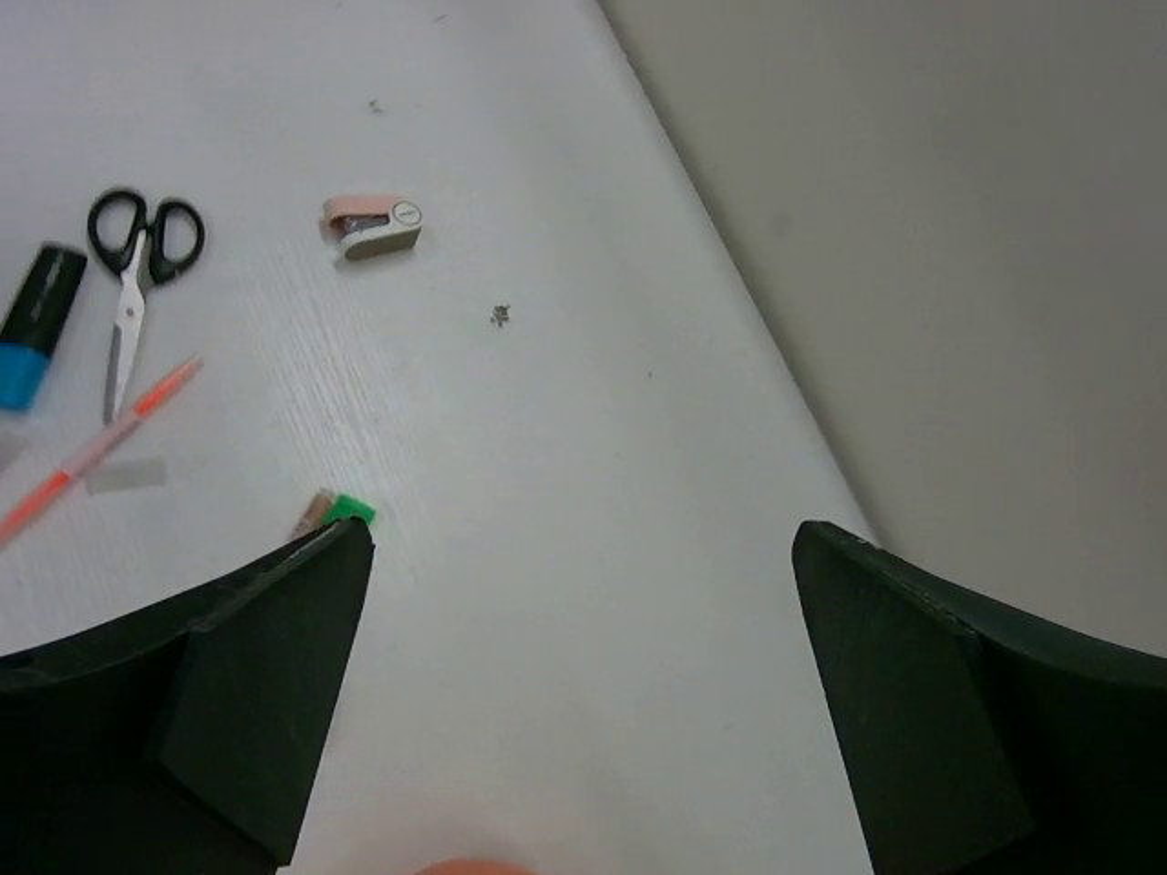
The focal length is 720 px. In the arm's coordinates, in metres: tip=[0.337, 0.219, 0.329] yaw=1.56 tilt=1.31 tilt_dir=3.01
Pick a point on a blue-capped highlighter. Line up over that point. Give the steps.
Blue-capped highlighter: pixel (39, 314)
Going straight down, the gripper lands at: (360, 682)
Error right in the picture ≈ -0.204 m
Error up in the picture ≈ 0.186 m
Picture right, in the arm's axes = (cos(yaw), sin(yaw)) = (cos(1.56), sin(1.56)) = (0.011, 1.000)
Picture up, in the arm's axes = (-sin(yaw), cos(yaw)) = (-1.000, 0.011)
Move = error right × picture right + error up × picture up = -0.204 × (0.011, 1.000) + 0.186 × (-1.000, 0.011) = (-0.188, -0.202) m
New position = tip + move = (0.337, 0.219) + (-0.188, -0.202) = (0.149, 0.017) m
Length of the move = √((-0.188)² + (-0.202)²) = 0.276 m
Already lined up (within 0.02 m)? 0.276 ≥ 0.02, so no
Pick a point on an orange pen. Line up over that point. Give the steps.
Orange pen: pixel (119, 429)
Going straight down, the gripper lands at: (360, 682)
Error right in the picture ≈ -0.152 m
Error up in the picture ≈ 0.129 m
Picture right, in the arm's axes = (cos(yaw), sin(yaw)) = (cos(1.56), sin(1.56)) = (0.011, 1.000)
Picture up, in the arm's axes = (-sin(yaw), cos(yaw)) = (-1.000, 0.011)
Move = error right × picture right + error up × picture up = -0.152 × (0.011, 1.000) + 0.129 × (-1.000, 0.011) = (-0.131, -0.151) m
New position = tip + move = (0.337, 0.219) + (-0.131, -0.151) = (0.206, 0.068) m
Length of the move = √((-0.131)² + (-0.151)²) = 0.200 m
Already lined up (within 0.02 m)? 0.200 ≥ 0.02, so no
